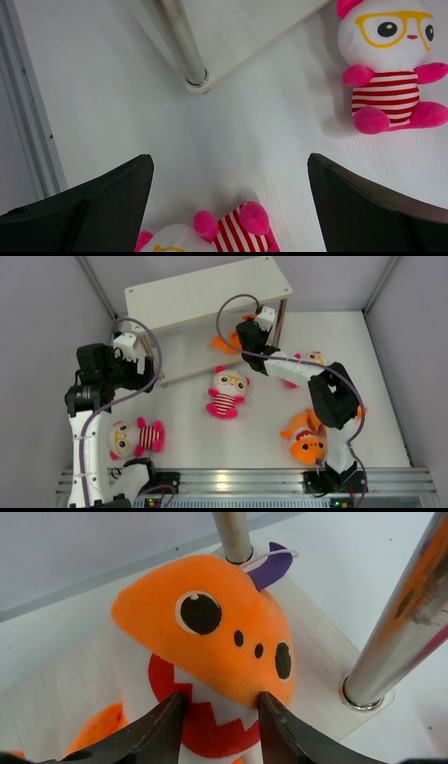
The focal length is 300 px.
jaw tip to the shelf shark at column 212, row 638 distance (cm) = 3
